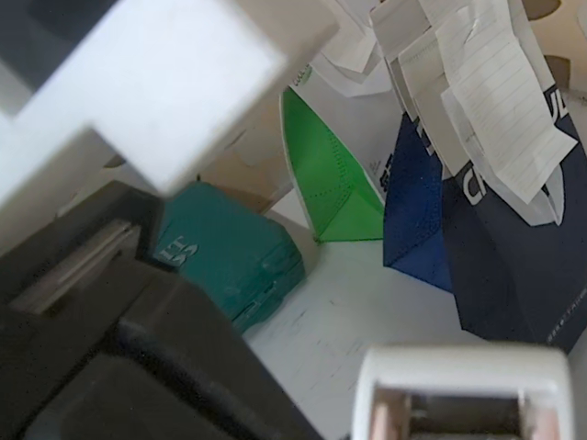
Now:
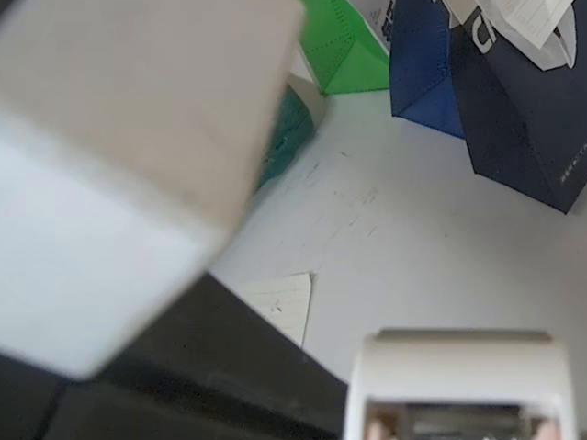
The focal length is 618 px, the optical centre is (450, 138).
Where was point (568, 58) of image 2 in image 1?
[555, 215]
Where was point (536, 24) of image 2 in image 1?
[525, 180]
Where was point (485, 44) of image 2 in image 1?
[475, 196]
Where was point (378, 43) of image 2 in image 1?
[375, 194]
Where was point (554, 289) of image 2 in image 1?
out of view
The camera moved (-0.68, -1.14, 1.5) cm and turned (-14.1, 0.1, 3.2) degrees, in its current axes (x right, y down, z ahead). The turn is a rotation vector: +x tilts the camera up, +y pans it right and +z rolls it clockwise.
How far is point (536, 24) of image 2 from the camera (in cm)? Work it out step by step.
Same point in image 1: (525, 180)
Lens distortion: small, but non-square pixels can throw off triangulation
Depth ~ 43.0 cm
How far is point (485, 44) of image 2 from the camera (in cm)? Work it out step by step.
Same point in image 1: (475, 196)
Lens distortion: small, but non-square pixels can throw off triangulation
Depth ~ 41.5 cm
